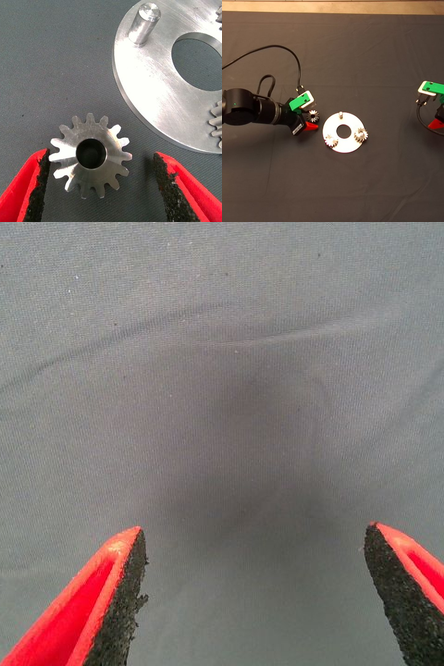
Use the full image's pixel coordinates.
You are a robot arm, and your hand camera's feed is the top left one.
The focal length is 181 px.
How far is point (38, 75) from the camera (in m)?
0.126
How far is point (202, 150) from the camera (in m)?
0.115
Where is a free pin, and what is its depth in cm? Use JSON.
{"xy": [143, 23], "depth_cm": 11.2}
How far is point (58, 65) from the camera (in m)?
0.129
